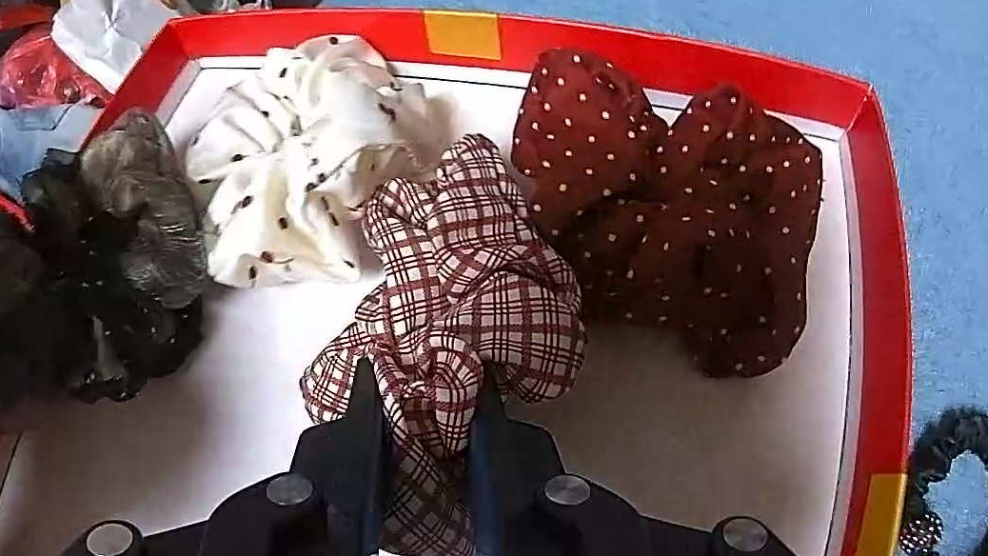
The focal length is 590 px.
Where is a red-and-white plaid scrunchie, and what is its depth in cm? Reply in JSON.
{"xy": [473, 283], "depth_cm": 12.1}
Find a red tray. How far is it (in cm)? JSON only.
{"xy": [887, 178], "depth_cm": 12.4}
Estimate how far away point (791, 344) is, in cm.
11.8
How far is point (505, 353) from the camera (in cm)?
11.3
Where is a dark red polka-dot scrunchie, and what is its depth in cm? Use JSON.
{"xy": [692, 207], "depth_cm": 12.1}
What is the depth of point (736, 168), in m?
0.130
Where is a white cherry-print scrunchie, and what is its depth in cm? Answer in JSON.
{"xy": [311, 159], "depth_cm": 13.6}
